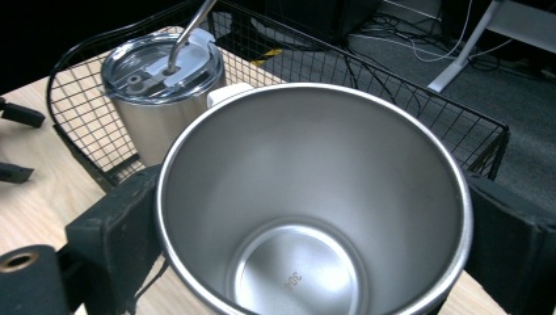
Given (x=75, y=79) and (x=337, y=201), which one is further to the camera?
(x=75, y=79)

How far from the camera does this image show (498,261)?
0.068 metres

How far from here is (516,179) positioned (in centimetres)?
120.7

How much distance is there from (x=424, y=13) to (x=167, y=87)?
2280 mm

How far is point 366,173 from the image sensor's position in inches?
4.14

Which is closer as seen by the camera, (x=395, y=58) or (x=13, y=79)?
(x=13, y=79)

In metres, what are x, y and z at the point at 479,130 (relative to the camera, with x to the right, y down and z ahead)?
(0.985, -0.130, 1.381)

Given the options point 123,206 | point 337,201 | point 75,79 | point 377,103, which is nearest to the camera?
point 123,206

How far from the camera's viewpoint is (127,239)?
6.4cm

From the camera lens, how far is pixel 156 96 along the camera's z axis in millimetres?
188

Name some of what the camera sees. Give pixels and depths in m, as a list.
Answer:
- straw (186, 33): 0.199 m

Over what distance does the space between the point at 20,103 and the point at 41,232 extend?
24.0 cm

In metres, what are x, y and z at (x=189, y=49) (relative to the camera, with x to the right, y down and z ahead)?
(-0.067, -0.082, 0.216)

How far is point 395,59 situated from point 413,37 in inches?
13.62

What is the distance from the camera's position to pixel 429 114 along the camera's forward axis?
143.0 cm

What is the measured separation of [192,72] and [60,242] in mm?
243

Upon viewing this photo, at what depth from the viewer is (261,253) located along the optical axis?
11.7 cm

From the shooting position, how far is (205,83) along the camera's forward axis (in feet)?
0.651
